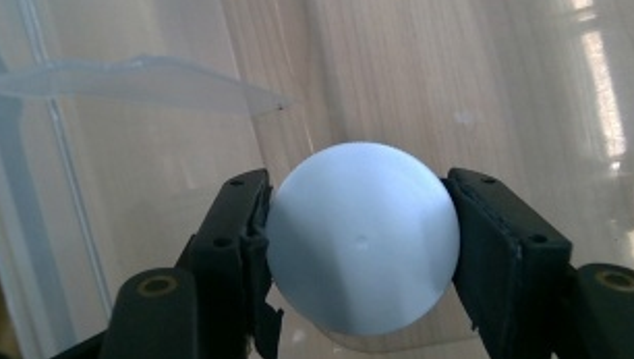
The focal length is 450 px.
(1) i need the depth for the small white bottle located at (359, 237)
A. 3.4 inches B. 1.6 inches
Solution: A. 3.4 inches
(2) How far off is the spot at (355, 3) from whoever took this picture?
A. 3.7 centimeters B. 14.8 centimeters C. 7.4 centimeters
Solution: B. 14.8 centimeters
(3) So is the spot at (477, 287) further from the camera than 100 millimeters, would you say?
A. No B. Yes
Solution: A. No
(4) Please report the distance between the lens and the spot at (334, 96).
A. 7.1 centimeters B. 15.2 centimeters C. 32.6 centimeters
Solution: B. 15.2 centimeters
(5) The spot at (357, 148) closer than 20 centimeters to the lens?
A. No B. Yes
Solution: B. Yes
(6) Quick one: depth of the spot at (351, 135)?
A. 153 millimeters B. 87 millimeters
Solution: A. 153 millimeters
